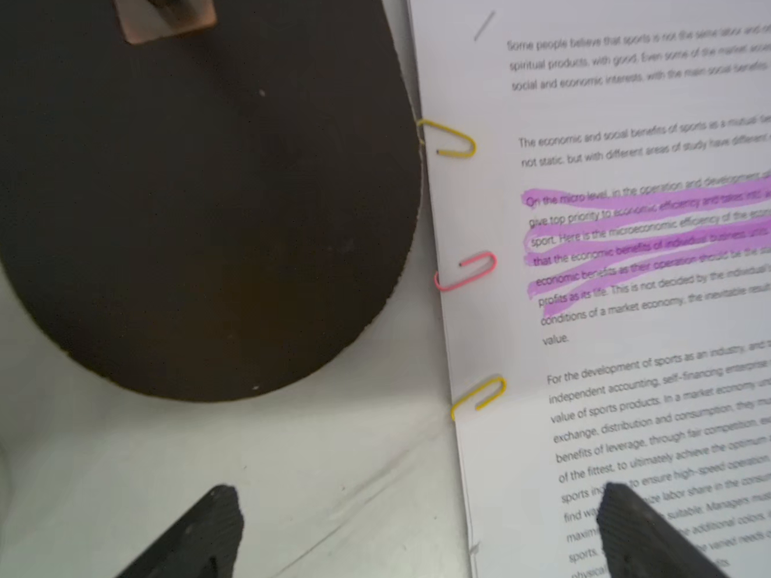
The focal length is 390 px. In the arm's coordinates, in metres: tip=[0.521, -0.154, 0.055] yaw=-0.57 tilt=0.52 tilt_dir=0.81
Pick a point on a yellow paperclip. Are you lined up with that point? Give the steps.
Yellow paperclip: at (497, 379)
Going straight down, the gripper lands at: (399, 450)
Offset right in the picture ≈ 0.032 m
Offset up in the picture ≈ 0.022 m
Picture right, in the arm's axes = (cos(yaw), sin(yaw)) = (cos(-0.57), sin(-0.57)) = (0.842, -0.540)
Picture up, in the arm's axes = (-sin(yaw), cos(yaw)) = (0.540, 0.842)
Move = offset right · picture right + offset up · picture up = 0.032 · (0.842, -0.540) + 0.022 · (0.540, 0.842) = (0.039, 0.001) m
New position = tip + move = (0.521, -0.154) + (0.039, 0.001) = (0.560, -0.153) m
Distance to move = √(0.039² + 0.001²) = 0.039 m
Lined up (within 0.02 m)? 0.039 ≥ 0.02, so no
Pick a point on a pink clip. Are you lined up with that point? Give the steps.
Pink clip: at (481, 255)
Going straight down, the gripper lands at: (399, 450)
Offset right in the picture ≈ 0.027 m
Offset up in the picture ≈ 0.060 m
Picture right, in the arm's axes = (cos(yaw), sin(yaw)) = (cos(-0.57), sin(-0.57)) = (0.842, -0.540)
Picture up, in the arm's axes = (-sin(yaw), cos(yaw)) = (0.540, 0.842)
Move = offset right · picture right + offset up · picture up = 0.027 · (0.842, -0.540) + 0.060 · (0.540, 0.842) = (0.055, 0.036) m
New position = tip + move = (0.521, -0.154) + (0.055, 0.036) = (0.576, -0.118) m
Distance to move = √(0.055² + 0.036²) = 0.066 m
Lined up (within 0.02 m)? 0.066 ≥ 0.02, so no
